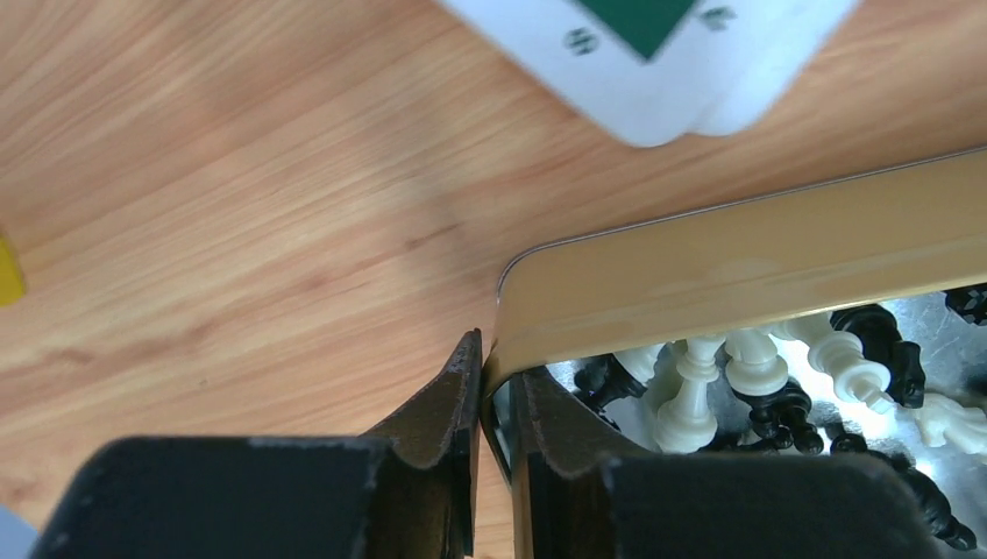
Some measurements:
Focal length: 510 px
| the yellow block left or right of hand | left |
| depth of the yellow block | 6.9 in |
